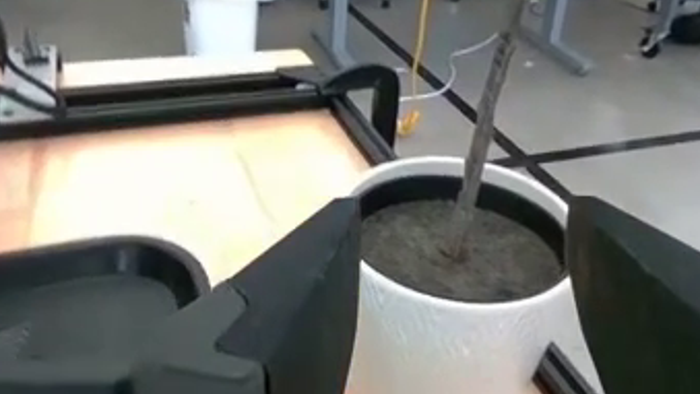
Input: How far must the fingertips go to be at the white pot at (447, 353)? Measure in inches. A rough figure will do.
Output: 8 inches.
